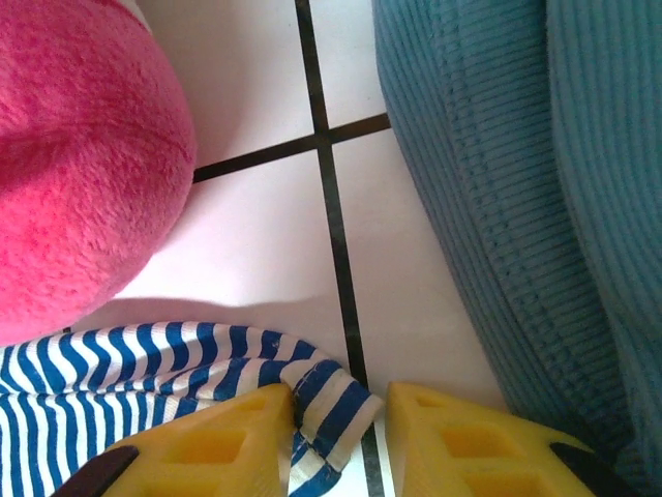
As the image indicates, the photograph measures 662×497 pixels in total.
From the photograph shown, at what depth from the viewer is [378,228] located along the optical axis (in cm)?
9.6

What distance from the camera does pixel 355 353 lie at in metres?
0.098

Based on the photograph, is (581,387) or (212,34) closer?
(581,387)

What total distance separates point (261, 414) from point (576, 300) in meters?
0.060

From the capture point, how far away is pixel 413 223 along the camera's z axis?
0.093 m

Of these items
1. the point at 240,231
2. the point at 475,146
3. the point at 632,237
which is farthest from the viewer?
the point at 240,231

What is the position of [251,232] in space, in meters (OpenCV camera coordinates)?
(-0.021, -0.005, 0.109)

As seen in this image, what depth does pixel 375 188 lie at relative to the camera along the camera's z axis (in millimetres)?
96

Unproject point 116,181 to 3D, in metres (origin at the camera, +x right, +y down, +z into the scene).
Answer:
(-0.038, -0.013, 0.072)

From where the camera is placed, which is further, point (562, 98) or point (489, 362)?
point (489, 362)

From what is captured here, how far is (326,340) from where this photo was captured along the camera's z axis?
0.101m

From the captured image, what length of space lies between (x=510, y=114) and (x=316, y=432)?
77mm

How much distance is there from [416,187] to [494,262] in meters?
0.023

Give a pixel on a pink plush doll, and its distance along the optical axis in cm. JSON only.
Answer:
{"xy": [72, 155], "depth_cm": 6.6}

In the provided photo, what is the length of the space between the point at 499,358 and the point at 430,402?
1.7 centimetres

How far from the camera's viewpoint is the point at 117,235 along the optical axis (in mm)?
77

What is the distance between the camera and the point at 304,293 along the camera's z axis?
4.06 inches

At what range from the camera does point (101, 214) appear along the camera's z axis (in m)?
0.072
